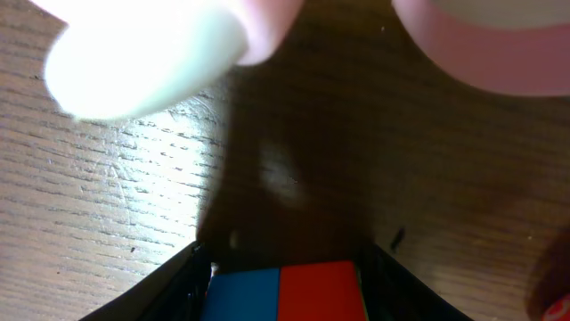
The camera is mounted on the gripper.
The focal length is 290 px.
[request] How far does the point at (453, 288) lie from the point of view of this shot?
[reply] 10.1 centimeters
[request] Give me the depth of the point at (196, 237).
[reply] 9.5 centimeters
[request] Of the two, the point at (223, 250) and the point at (103, 50), which one is farther back?
[reply] the point at (223, 250)
[request] What depth would a depth sensor at the camera report for the point at (452, 208)?
[reply] 8.7 centimeters
[request] Camera distance of the point at (451, 76)?
[reply] 7.0 centimeters
[request] is the point at (285, 48) further away than 2.9 centimeters from cam
[reply] yes
[request] How far is the point at (103, 50) to the point at (285, 48)?
[reply] 4.3 centimeters
